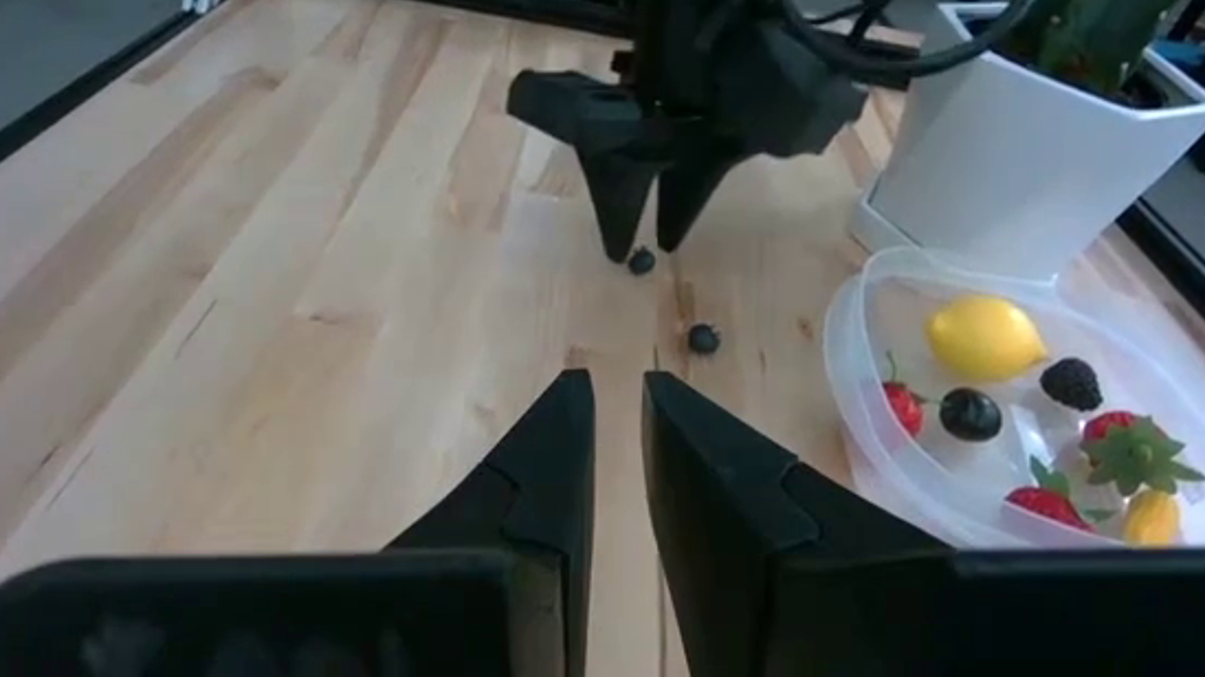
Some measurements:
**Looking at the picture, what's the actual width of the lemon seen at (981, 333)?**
~44 mm.

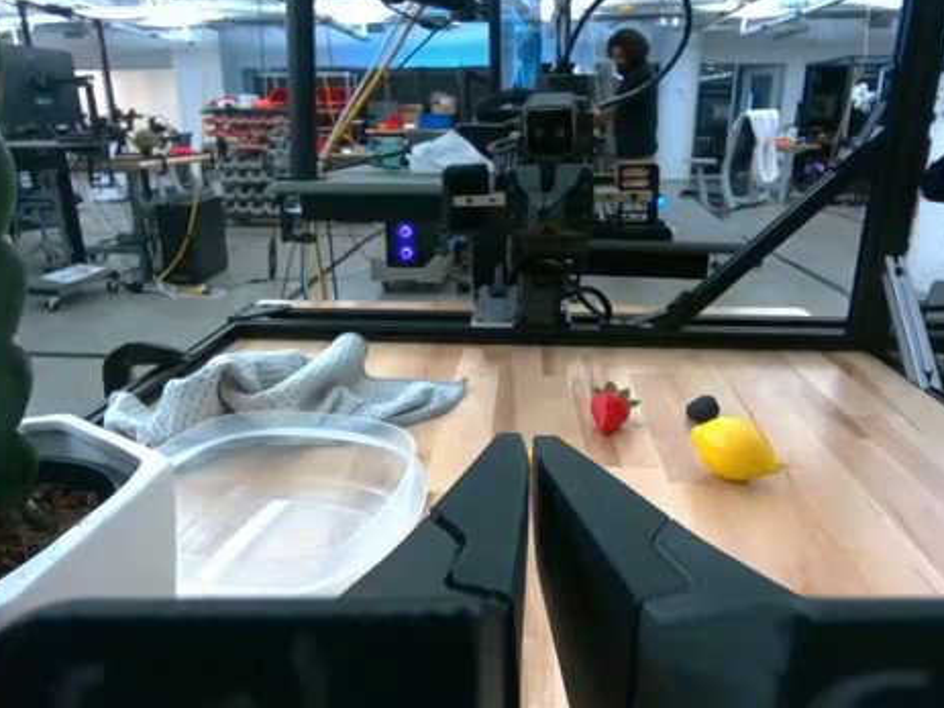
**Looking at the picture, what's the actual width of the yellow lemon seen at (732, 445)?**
~49 mm.

